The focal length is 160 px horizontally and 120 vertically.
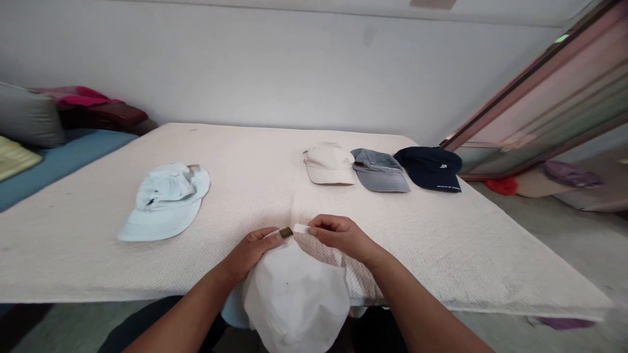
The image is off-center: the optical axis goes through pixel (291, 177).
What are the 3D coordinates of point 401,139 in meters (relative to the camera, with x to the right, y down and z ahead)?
(0.542, -0.251, 0.763)

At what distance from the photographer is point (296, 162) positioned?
57.7 cm

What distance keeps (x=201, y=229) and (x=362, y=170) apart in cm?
52.0

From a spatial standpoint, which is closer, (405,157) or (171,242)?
(171,242)

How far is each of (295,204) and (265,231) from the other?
0.547ft

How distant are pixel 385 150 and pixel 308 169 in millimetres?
397

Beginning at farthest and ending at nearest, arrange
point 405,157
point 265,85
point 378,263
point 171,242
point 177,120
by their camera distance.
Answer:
point 177,120 > point 265,85 > point 405,157 > point 171,242 > point 378,263

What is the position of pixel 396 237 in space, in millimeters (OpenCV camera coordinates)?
(249, 192, 368)

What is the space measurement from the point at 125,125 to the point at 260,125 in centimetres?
59.2

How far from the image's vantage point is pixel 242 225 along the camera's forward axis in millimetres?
373

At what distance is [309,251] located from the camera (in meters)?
0.333

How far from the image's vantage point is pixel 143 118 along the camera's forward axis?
69.3cm

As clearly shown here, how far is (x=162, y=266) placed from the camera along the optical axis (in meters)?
0.298

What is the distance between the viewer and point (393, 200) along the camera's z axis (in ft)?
1.509

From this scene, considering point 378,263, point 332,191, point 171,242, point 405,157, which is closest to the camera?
point 378,263

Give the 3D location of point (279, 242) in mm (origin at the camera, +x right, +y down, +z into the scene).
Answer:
(-19, 140, 250)

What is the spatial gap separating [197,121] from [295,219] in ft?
2.644

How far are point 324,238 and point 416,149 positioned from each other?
1.926ft

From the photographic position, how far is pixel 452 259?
0.341 meters

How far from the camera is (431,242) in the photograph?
36.9 centimetres

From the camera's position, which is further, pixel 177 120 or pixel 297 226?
pixel 177 120

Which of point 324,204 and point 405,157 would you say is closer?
point 324,204

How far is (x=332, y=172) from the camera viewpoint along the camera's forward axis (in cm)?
48.4
